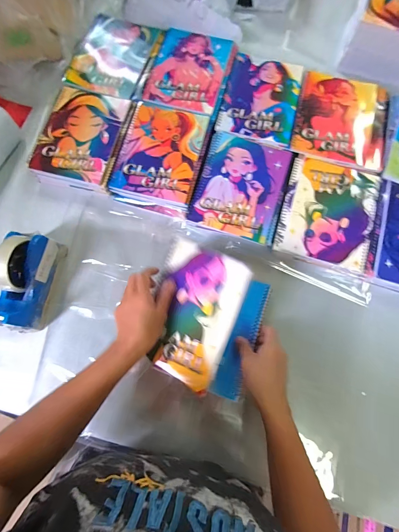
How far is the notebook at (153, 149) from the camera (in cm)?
53.1
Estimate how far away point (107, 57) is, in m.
0.582
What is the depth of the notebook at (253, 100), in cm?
56.4
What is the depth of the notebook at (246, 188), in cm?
51.4
